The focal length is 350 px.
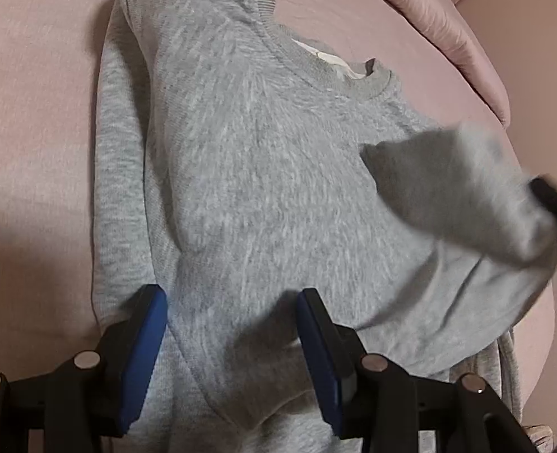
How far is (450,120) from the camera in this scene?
437 millimetres

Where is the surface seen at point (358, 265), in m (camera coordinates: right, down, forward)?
(0.040, 0.019, 0.167)

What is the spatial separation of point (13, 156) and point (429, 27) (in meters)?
0.727

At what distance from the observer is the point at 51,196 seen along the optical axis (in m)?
0.098

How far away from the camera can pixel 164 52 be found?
0.117 m

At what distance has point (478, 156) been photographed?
0.174 meters

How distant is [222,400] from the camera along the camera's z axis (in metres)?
0.107

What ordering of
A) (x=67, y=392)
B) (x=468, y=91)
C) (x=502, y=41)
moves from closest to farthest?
(x=67, y=392), (x=468, y=91), (x=502, y=41)

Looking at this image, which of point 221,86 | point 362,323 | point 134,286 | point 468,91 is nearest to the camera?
point 134,286

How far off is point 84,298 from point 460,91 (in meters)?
0.735

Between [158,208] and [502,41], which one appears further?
[502,41]

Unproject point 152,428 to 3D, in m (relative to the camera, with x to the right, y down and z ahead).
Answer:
(-0.039, 0.067, 0.093)

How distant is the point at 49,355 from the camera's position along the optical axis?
8.3cm

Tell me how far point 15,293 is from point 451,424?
4.97 inches

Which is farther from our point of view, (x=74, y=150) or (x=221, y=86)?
(x=221, y=86)

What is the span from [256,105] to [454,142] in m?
0.113

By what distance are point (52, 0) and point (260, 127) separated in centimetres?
12.9

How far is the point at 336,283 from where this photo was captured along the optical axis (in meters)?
0.154

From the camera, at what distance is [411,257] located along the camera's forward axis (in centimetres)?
19.2

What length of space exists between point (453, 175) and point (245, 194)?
0.403 feet

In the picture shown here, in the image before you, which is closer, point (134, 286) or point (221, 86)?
point (134, 286)

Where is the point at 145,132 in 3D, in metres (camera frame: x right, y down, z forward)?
(-0.052, -0.037, 0.125)

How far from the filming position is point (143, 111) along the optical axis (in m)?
0.127
